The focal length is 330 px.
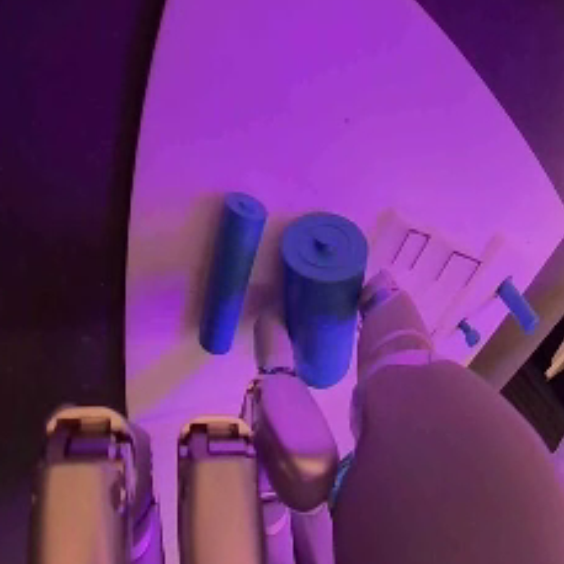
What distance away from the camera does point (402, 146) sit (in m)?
0.134

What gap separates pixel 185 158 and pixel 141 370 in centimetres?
7.3

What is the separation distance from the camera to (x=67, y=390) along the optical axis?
122 millimetres

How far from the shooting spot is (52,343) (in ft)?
0.361

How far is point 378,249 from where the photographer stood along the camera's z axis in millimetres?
159

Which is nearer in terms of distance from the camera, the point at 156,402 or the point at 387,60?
the point at 387,60

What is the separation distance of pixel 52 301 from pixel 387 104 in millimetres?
130

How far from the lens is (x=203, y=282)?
127mm

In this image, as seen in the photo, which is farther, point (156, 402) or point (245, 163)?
point (156, 402)

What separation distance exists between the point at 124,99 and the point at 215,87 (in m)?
0.025

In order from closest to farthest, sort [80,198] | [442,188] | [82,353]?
[80,198] → [82,353] → [442,188]

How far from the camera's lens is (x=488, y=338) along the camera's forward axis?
1.130 ft

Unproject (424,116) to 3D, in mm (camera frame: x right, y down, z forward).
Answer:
(56, -59, 129)

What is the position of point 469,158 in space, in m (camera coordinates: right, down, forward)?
(0.092, -0.056, 0.154)

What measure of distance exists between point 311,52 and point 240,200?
0.043 meters

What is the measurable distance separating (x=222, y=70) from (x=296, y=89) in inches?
0.95

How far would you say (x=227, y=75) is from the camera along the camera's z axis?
93 mm

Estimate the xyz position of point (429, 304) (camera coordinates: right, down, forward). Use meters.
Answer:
(0.087, 0.008, 0.185)

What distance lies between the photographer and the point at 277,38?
9.3 centimetres

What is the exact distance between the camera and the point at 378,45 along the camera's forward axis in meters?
0.105

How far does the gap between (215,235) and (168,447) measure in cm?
10.2

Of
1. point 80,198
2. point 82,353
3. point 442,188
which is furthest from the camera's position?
point 442,188

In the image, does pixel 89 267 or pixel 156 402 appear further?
pixel 156 402
